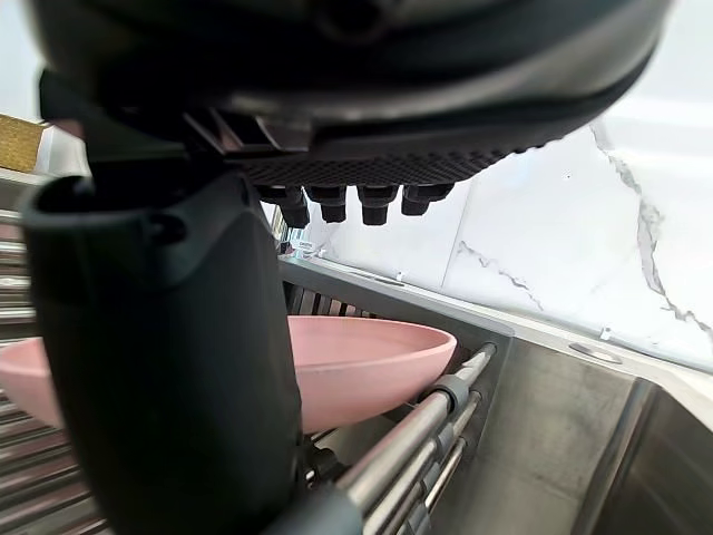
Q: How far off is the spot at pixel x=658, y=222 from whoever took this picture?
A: 28.9 cm from the camera.
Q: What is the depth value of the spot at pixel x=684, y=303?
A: Estimated at 27.8 cm.
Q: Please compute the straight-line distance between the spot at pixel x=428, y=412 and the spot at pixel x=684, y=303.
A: It comes to 30.8 cm.
